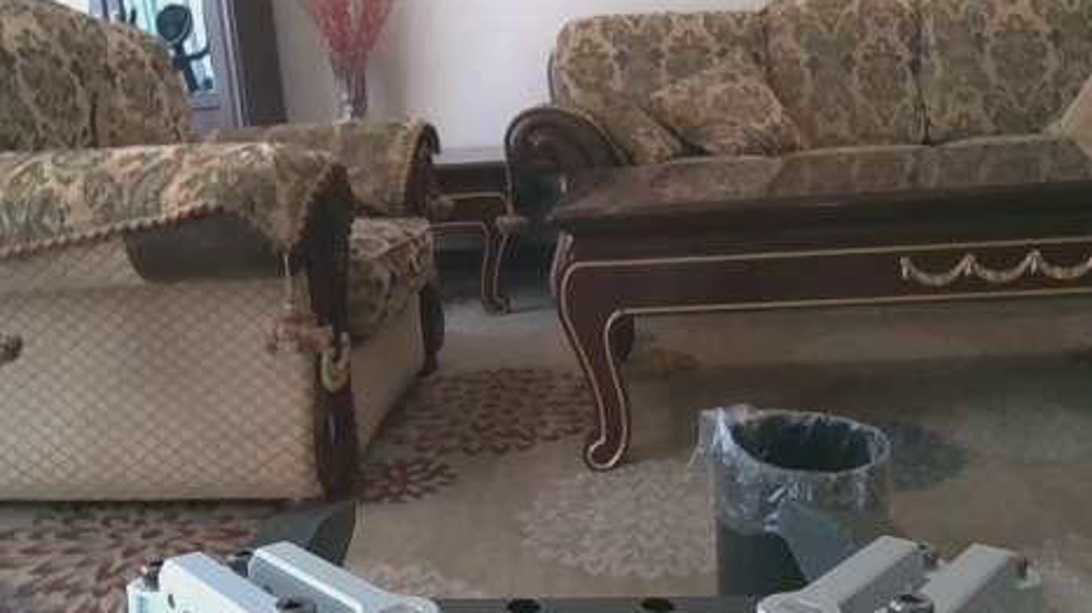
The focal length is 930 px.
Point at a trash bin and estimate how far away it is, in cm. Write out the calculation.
Position in the image: (796, 476)
Edges: (715, 501), (888, 496)
Span in the image = √((888 − 715)² + (501 − 496)²) = 173 px
True span ≈ 20.5 cm
Depth = focal length × true span / span in the image = 930 × 20.5 / 173 = 110.2 cm
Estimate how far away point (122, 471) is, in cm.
163.9
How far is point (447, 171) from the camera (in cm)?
293.2
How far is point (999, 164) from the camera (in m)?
1.83
